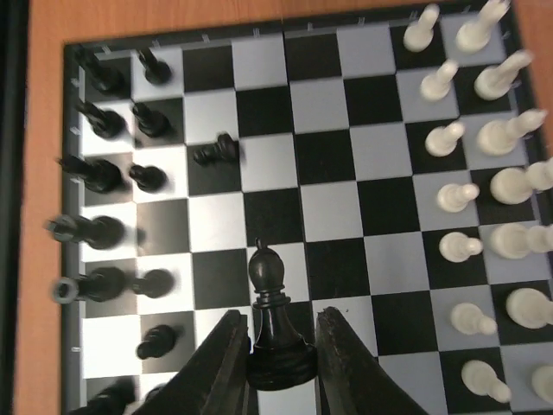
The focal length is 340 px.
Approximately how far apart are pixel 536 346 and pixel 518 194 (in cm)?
7.9

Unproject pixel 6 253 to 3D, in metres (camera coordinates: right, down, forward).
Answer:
(-0.187, 0.032, 0.231)

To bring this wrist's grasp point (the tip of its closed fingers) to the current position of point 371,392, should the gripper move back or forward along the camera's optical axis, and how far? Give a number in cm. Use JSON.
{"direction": "back", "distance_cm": 4.3}

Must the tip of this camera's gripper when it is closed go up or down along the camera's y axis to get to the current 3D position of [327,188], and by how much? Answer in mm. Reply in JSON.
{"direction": "up", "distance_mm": 44}

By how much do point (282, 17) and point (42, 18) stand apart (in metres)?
0.168

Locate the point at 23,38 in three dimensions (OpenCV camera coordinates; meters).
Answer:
(-0.181, -0.120, 0.240)

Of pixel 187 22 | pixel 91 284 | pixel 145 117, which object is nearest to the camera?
pixel 91 284

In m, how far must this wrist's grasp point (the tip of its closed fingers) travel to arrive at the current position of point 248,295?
0.092

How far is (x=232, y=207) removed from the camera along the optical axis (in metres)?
0.192

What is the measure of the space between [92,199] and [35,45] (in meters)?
0.127

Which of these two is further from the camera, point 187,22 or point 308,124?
point 187,22

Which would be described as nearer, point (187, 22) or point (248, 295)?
point (248, 295)

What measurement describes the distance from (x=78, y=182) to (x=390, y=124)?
186mm

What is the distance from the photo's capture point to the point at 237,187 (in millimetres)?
194

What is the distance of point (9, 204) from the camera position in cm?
23.4

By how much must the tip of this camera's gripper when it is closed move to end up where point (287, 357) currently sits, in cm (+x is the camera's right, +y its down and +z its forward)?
(0.2, 0.3, -1.2)

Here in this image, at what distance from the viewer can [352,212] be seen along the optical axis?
7.40 inches

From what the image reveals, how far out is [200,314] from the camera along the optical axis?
0.184m

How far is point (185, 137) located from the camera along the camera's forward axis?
0.200 metres

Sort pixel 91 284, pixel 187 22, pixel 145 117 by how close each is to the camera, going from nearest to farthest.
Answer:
pixel 91 284, pixel 145 117, pixel 187 22

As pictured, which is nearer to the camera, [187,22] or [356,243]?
[356,243]

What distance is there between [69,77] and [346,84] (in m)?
0.172

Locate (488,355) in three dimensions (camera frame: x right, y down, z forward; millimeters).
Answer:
(110, 77, 174)

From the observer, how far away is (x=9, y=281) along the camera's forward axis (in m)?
0.230

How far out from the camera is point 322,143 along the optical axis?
0.639 feet

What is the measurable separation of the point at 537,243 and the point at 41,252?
0.895 feet

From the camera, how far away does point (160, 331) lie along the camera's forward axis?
0.179 metres
